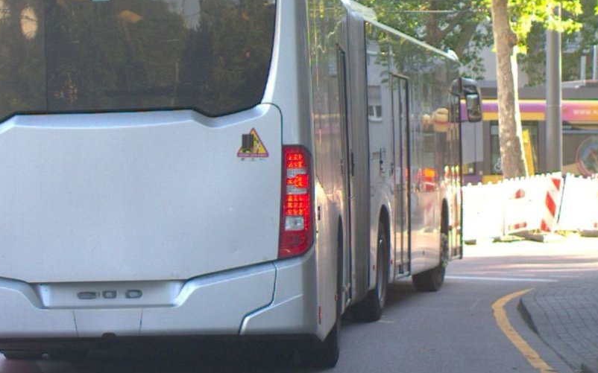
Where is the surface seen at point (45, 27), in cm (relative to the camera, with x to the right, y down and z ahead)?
(-150, -94, 1506)

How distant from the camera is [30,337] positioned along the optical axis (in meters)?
15.1

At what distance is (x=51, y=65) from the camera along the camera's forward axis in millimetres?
15034

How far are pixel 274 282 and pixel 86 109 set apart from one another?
1505mm

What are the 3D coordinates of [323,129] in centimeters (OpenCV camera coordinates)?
(14, -33, 1488)

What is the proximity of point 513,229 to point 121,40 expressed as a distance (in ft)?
104

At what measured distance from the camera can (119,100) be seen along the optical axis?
15022 mm

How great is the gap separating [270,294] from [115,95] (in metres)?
1.48

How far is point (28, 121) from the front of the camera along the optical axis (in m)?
15.0

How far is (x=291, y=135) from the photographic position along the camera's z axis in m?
14.9

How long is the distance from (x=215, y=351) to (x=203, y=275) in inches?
103

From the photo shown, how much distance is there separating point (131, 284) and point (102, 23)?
155 centimetres

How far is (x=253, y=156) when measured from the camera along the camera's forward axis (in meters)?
15.0

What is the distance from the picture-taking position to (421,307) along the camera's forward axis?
2733 centimetres

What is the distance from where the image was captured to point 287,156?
15.0 metres

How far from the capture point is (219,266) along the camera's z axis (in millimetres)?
14987

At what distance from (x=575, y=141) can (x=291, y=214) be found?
142 feet

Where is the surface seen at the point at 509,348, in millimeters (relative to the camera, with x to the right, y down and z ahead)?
(1733, 1330, 21238)
